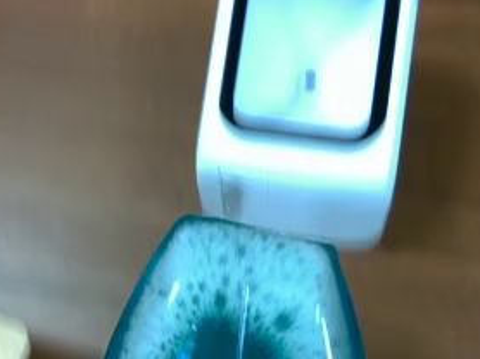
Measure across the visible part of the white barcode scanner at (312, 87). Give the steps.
Physical size ~ 8.7 cm
Opposite edges: (209, 73), (404, 100)
Size in pixels = sqrt((404 - 209)**2 + (100 - 73)**2) = 197 px
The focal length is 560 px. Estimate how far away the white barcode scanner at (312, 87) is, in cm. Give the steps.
Distance from the camera = focal length * physical size / size in pixels = 560 * 8.7 / 197 = 24.7 cm
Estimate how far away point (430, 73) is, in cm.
32.4
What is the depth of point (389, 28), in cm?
24.3
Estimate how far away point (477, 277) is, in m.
0.274
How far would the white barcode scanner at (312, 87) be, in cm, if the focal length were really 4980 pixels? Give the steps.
Distance from the camera = focal length * physical size / size in pixels = 4980 * 8.7 / 197 = 219.9 cm
